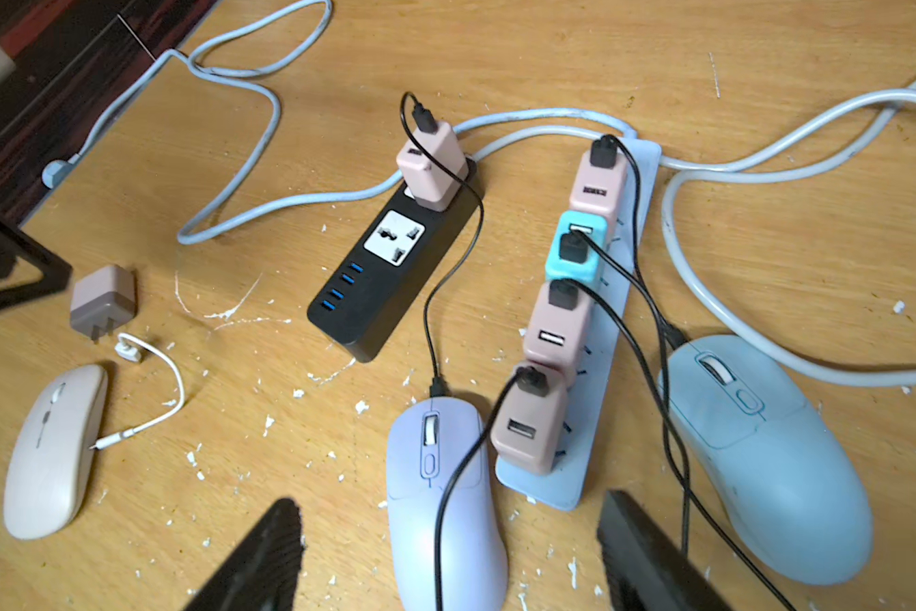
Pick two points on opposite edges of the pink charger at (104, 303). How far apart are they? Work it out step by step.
Physical span ~ 5.0 cm
Opposite edges: (88, 274), (118, 328)
Apparent span = sqrt((118 - 88)**2 + (328 - 274)**2) = 62 px
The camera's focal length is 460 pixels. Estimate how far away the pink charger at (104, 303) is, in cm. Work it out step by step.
Distance = focal length * physical span / apparent span = 460 * 5.0 / 62 = 37.1 cm
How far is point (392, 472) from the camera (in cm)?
25.2
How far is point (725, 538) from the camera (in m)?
0.225
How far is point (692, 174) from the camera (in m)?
0.318
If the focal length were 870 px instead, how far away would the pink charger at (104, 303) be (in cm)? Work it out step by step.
Distance = focal length * physical span / apparent span = 870 * 5.0 / 62 = 70.2 cm
